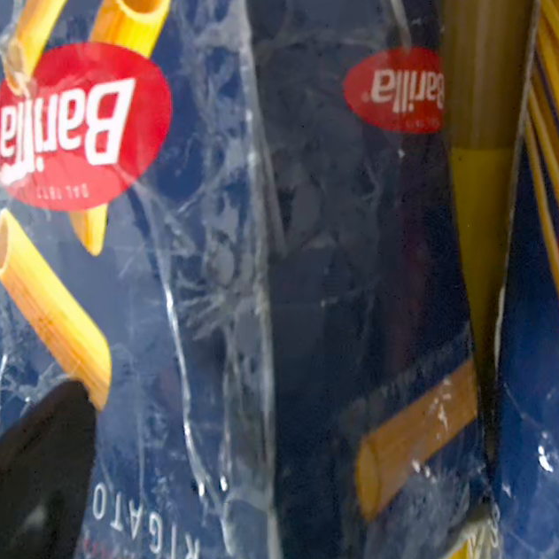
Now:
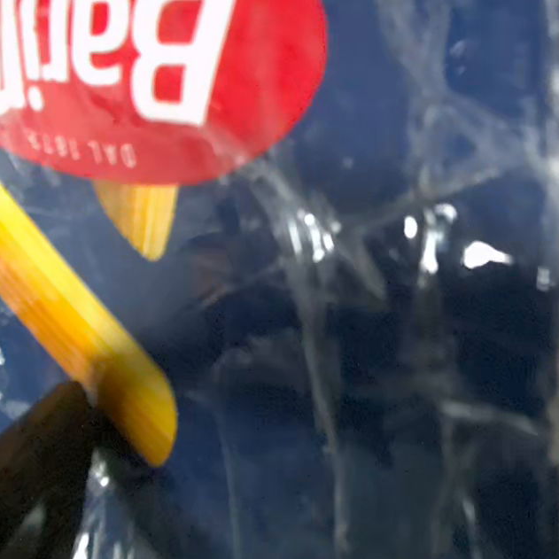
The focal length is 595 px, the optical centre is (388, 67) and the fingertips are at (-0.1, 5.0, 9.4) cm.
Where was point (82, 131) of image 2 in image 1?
[62, 180]
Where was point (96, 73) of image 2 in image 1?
[69, 142]
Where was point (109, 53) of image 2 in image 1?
[75, 129]
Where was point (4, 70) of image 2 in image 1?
[24, 148]
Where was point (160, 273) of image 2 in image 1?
[100, 263]
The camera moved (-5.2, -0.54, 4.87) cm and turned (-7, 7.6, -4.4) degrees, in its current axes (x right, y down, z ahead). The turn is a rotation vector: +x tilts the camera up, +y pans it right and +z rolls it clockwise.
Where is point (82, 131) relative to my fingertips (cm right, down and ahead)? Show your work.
Match in image 1: (62, 180)
Lens distortion: small
Without the rotation = (62, 180) rotated by (7, -7.6, 4.4) degrees = (-49, 82)
Parallax in x = -49 - 82 = -131 px
Pixels from centre = -49 - 388 = -437 px
Depth = (focal length * move right - pixels from centre * move ahead) / parallax = (595 * (-5.2) - (-437) * 4.87) / (-131) = (-3094 - (-2128.19)) / (-131) = -965.81 / (-131) = 7.4 cm
Right of the camera = (x - centre x) * depth / focal length = (82 - 388) * 7.4 / 595 = -3.8 cm
Down from the camera = (y - centre y) * depth / focal length = (131 - 67) * 7.4 / 595 = 0.8 cm
Offset = (right, down, depth) - fingertips = (-3.8, 0.8, 7.4) - (-0.1, 5.0, 9.4) = (-3.7, -4.2, -2.0) cm
Between the fingers? no
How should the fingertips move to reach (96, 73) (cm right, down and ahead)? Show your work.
Match in image 1: (69, 142)
Lens distortion: small
Without the rotation = (69, 142) rotated by (7, -7.6, 4.4) degrees = (-41, 42)
Parallax in x = -41 - 96 = -137 px
Pixels from centre = -41 - 388 = -429 px
Depth = (focal length * move right - pixels from centre * move ahead) / parallax = (595 * (-5.2) - (-429) * 4.87) / (-137) = (-3094 - (-2089.23)) / (-137) = -1004.77 / (-137) = 7.3 cm
Right of the camera = (x - centre x) * depth / focal length = (96 - 388) * 7.3 / 595 = -3.6 cm
Down from the camera = (y - centre y) * depth / focal length = (73 - 67) * 7.3 / 595 = 0.1 cm
Offset = (right, down, depth) - fingertips = (-3.6, 0.1, 7.3) - (-0.1, 5.0, 9.4) = (-3.5, -4.9, -2.1) cm
Between the fingers? no
